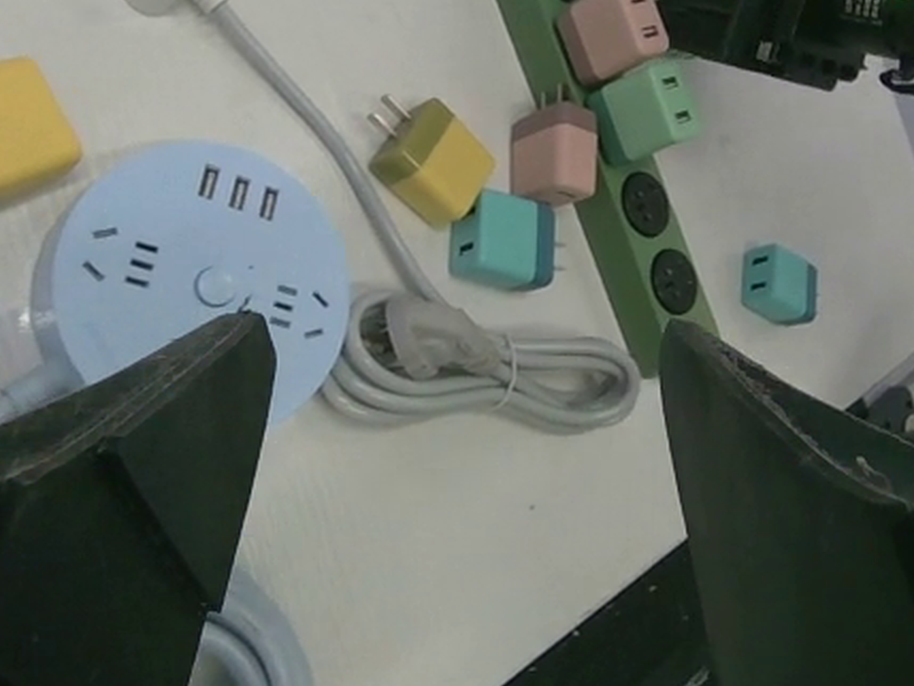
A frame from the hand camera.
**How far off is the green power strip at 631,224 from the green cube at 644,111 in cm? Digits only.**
6.2

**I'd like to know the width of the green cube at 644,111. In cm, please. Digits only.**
4.7

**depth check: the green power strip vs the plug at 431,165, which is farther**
green power strip

